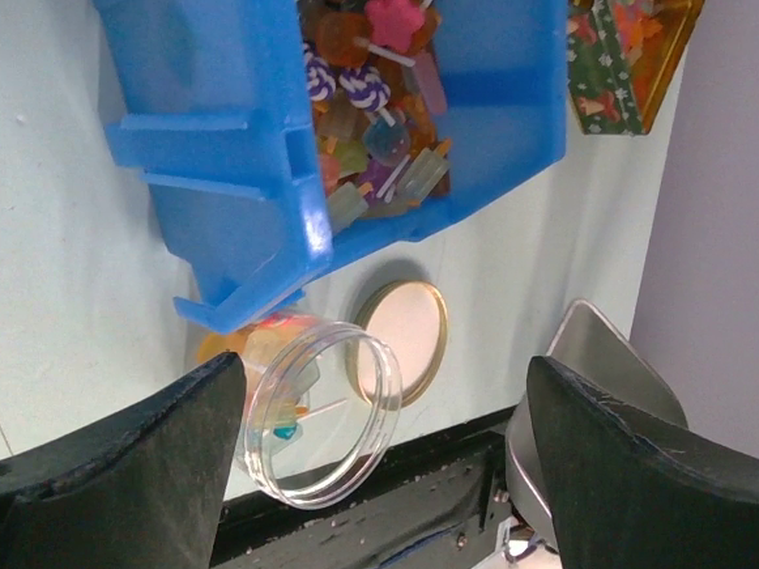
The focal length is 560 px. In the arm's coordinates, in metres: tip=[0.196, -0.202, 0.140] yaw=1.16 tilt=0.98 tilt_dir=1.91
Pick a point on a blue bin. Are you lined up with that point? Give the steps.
Blue bin: at (216, 136)
Going straight down, the gripper lands at: (233, 315)
Offset right in the image ≈ -0.013 m
Offset up in the image ≈ 0.059 m
Image right, in the arm's axes = (cos(yaw), sin(yaw)) = (cos(1.16), sin(1.16)) = (0.399, 0.917)
Image up, in the arm's axes = (-sin(yaw), cos(yaw)) = (-0.917, 0.399)
Move = offset right × image right + offset up × image up = -0.013 × (0.399, 0.917) + 0.059 × (-0.917, 0.399) = (-0.059, 0.012) m
Target = tip + move = (0.196, -0.202) + (-0.059, 0.012) = (0.137, -0.190) m
Length of the move = √((-0.059)² + 0.012²) = 0.060 m
Lined up (within 0.02 m)? 0.060 ≥ 0.02, so no
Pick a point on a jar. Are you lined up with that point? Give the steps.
Jar: at (316, 431)
Going straight down, the gripper lands at: (233, 315)
Offset right in the image ≈ 0.087 m
Offset up in the image ≈ -0.104 m
Image right, in the arm's axes = (cos(yaw), sin(yaw)) = (cos(1.16), sin(1.16)) = (0.399, 0.917)
Image up, in the arm's axes = (-sin(yaw), cos(yaw)) = (-0.917, 0.399)
Move = offset right × image right + offset up × image up = 0.087 × (0.399, 0.917) + (-0.104) × (-0.917, 0.399) = (0.130, 0.038) m
Target = tip + move = (0.196, -0.202) + (0.130, 0.038) = (0.326, -0.164) m
Length of the move = √(0.130² + 0.038²) = 0.135 m
Lined up (within 0.02 m)? 0.135 ≥ 0.02, so no
